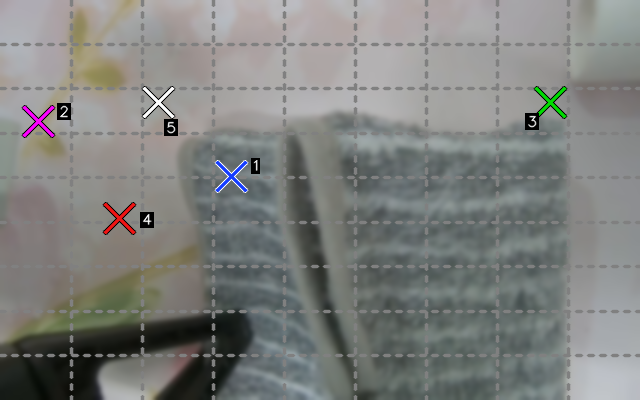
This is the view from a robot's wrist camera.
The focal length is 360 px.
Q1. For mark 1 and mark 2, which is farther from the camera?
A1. Mark 2

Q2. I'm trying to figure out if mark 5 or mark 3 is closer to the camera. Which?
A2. Mark 3

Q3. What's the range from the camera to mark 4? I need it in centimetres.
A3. 20.7 cm

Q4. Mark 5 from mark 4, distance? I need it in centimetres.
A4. 6.2 cm

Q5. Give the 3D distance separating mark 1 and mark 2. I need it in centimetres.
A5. 14.4 cm

